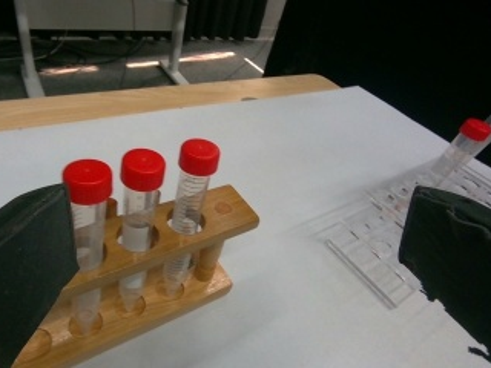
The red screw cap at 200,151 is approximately 0.019 meters in width.
